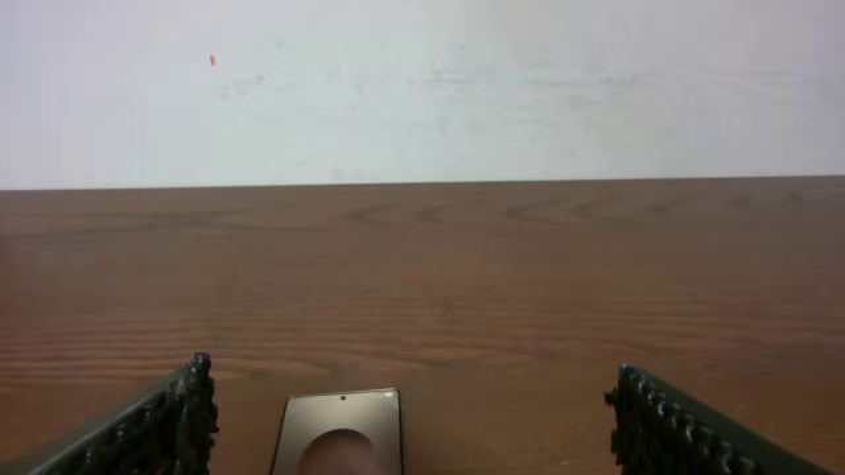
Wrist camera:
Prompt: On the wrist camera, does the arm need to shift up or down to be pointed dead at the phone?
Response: Down.

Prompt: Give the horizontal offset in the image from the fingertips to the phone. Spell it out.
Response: Five centimetres left.

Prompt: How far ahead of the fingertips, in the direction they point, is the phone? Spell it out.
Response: Twelve centimetres.

